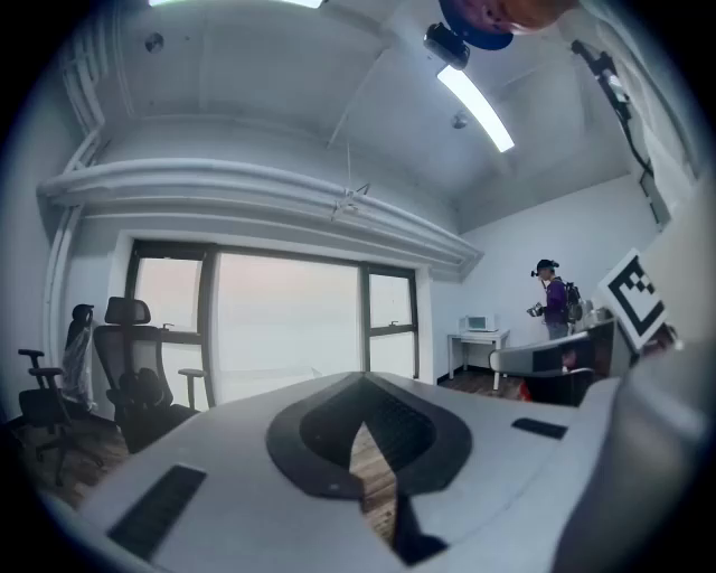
Question: Tell me the depth offset from the point at (x=349, y=200) to the point at (x=499, y=176).
Answer: Something like 0.88 meters.

Question: The point at (x=440, y=161): more than 1 meter from the lens or not?
Answer: Yes.

Question: Calculate the distance from the point at (x=440, y=161) to the point at (x=331, y=293).
Answer: Estimated: 2.53 meters.

Question: What's the distance to the point at (x=269, y=317) from the camera position?
Answer: The point at (x=269, y=317) sits about 1.58 meters away.

Question: which is deeper the point at (x=220, y=402) or the point at (x=388, y=176)
Answer: I'd go with the point at (x=388, y=176).

Question: Let me know the depth of the point at (x=331, y=293).
Answer: Roughly 1.97 meters.

Question: how far away is the point at (x=388, y=176) from the point at (x=349, y=200)
Answer: Around 1.34 meters.

